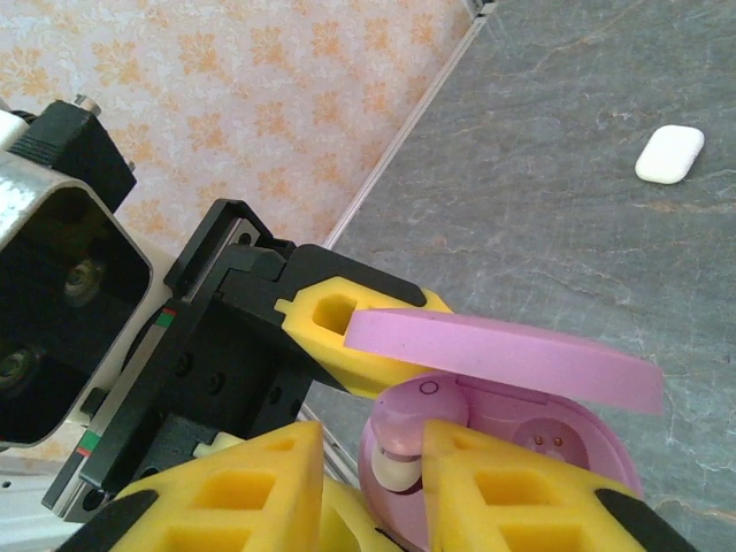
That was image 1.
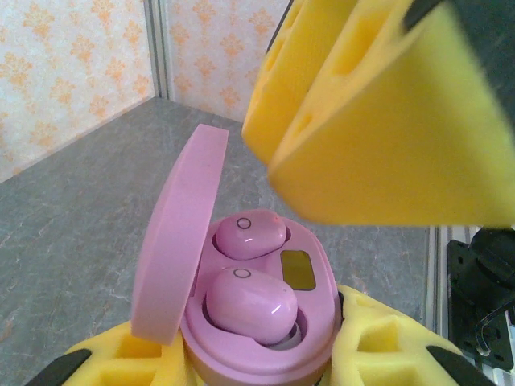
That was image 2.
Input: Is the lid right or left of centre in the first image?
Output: right
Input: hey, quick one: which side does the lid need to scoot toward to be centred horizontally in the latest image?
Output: right
